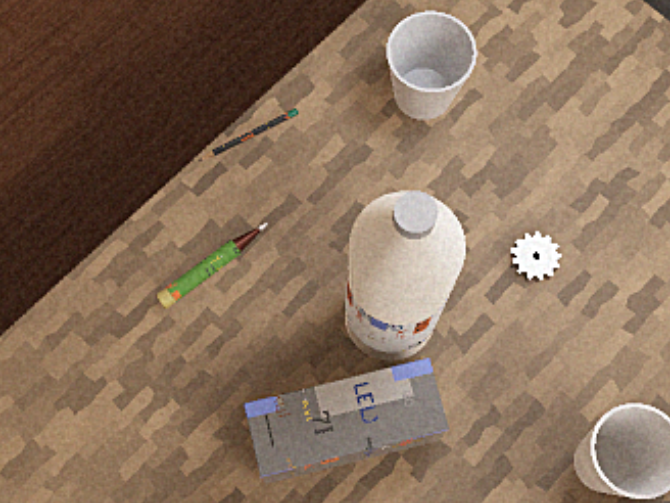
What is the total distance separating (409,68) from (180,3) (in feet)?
0.958

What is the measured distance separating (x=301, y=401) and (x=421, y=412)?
0.104 meters

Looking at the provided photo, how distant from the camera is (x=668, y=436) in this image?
858 millimetres

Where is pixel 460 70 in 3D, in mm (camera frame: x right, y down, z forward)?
(125, -181, 1010)

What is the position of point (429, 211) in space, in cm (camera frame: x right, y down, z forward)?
(6.4, -2.7, 68.7)

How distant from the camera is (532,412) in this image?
0.958m

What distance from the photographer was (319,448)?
2.803 ft

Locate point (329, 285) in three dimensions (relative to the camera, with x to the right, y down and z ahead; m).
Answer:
(-0.005, 0.033, 0.993)

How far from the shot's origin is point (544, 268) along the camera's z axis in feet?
3.228

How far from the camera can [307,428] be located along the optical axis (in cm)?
85.9

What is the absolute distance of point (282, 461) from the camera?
0.851 m

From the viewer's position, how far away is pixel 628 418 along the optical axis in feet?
2.895

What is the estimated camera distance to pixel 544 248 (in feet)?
3.248

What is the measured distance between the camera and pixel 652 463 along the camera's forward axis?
0.893 metres
